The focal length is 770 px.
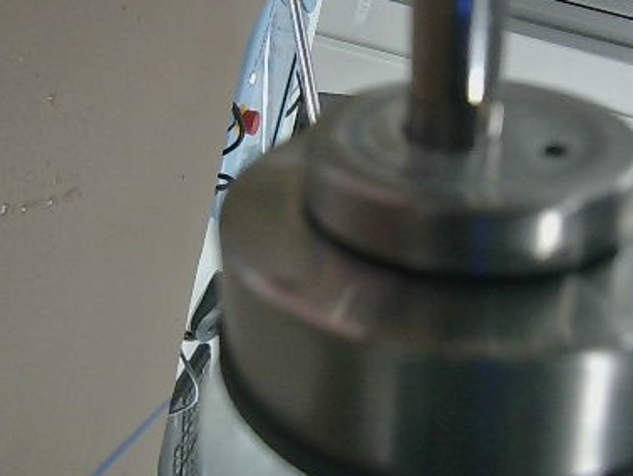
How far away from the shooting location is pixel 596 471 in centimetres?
19.7

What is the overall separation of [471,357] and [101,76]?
11.50 inches

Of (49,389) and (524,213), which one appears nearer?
(524,213)

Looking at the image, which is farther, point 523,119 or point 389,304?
point 523,119

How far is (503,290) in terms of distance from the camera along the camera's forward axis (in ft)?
0.614

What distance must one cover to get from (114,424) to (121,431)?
0.076ft

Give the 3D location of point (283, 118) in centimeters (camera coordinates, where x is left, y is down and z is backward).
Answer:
(4.7, -17.2, -111.0)

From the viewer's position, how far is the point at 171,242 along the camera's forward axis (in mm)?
583

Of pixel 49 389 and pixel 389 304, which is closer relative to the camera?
pixel 389 304

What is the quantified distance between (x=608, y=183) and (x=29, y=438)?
14.47 inches

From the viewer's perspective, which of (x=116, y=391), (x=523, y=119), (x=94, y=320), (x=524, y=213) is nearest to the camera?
(x=524, y=213)

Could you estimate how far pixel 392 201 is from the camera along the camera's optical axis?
0.186 meters

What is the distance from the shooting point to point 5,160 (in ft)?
1.124

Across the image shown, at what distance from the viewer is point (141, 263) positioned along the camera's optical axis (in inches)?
21.09

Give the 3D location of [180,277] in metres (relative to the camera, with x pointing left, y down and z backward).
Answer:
(0.108, 0.031, -0.626)

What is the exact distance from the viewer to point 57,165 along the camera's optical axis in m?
0.387

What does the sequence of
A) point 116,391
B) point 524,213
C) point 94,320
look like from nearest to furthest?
point 524,213 → point 94,320 → point 116,391

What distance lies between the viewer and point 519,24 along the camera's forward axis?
21.18 inches

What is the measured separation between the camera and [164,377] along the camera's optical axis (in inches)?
26.14

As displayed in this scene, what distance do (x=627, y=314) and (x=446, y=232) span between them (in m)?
0.051

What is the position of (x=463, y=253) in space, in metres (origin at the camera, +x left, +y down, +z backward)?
(-0.035, 0.004, -0.184)

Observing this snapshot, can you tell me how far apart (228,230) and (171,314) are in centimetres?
43.2

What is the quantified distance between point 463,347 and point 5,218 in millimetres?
253
